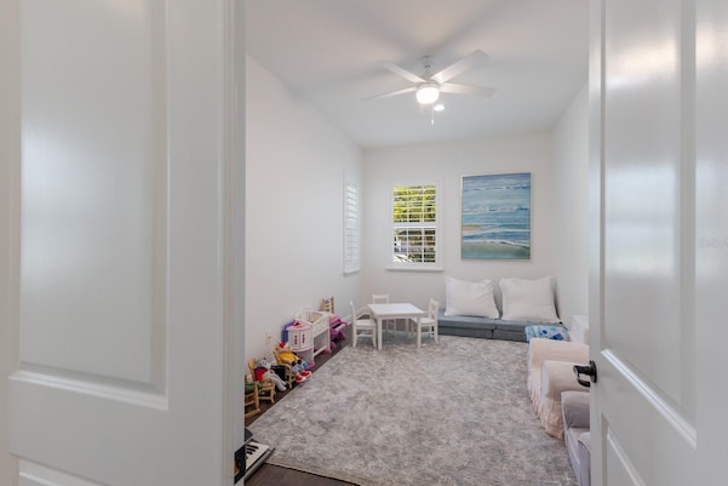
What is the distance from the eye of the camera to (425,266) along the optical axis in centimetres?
521

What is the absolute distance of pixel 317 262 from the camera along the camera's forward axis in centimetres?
400

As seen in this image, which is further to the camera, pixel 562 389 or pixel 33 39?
pixel 562 389

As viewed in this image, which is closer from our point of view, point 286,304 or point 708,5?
point 708,5

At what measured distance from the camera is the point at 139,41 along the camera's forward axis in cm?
61

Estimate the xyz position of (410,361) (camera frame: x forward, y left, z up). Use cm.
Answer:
(337, -47, -122)

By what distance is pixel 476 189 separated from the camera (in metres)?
4.93

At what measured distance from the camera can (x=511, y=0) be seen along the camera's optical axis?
6.93 feet

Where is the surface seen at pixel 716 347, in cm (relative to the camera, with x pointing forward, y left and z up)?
(42, -44, -13)

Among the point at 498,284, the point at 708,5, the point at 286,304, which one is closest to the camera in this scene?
the point at 708,5

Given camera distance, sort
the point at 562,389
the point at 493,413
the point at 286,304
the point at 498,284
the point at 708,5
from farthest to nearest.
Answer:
the point at 498,284, the point at 286,304, the point at 493,413, the point at 562,389, the point at 708,5

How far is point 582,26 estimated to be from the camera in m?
2.38

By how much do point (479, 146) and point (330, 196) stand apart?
2.42 metres

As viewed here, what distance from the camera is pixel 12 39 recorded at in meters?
0.72

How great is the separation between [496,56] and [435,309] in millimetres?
2827

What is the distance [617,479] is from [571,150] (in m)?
3.77

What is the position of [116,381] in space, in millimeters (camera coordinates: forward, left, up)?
(624, 480, -268)

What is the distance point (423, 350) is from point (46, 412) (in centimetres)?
343

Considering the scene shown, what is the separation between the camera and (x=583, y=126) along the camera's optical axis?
128 inches

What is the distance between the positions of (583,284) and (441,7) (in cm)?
277

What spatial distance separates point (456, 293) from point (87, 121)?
4.53 m

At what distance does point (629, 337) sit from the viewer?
74 centimetres

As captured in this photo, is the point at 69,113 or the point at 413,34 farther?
the point at 413,34
